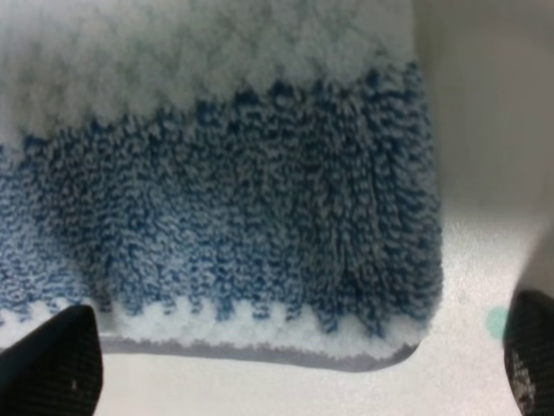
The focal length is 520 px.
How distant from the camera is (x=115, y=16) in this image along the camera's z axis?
0.345 feet

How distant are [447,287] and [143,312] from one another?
7.2cm

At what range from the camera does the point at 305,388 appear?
0.472 feet

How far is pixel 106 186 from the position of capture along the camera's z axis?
11.8 cm

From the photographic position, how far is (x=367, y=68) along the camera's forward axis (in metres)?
0.097

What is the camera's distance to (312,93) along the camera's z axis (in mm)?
101

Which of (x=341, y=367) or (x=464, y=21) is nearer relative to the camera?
(x=464, y=21)

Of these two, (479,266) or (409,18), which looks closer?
(409,18)

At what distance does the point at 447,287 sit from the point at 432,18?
0.193 feet

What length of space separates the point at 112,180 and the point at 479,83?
0.078 m

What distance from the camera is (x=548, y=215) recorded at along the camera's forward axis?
0.105 meters

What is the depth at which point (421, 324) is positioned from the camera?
12.0cm

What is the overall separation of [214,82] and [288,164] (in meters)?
0.022

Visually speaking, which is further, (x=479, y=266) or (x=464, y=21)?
(x=479, y=266)

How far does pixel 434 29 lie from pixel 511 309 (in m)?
0.065

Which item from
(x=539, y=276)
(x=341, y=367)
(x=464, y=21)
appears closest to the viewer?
(x=464, y=21)

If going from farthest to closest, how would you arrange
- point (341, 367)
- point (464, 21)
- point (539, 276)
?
point (341, 367) > point (539, 276) > point (464, 21)

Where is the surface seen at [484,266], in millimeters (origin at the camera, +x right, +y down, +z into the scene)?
(45, 13, 115)

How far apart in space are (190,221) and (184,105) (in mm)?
26

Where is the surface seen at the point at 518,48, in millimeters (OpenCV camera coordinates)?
(42, -27, 92)

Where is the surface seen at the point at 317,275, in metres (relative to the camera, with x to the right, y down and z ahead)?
(0.009, 0.015, 0.118)

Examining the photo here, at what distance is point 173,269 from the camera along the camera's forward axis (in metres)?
0.123

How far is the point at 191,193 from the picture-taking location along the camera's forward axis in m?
0.115
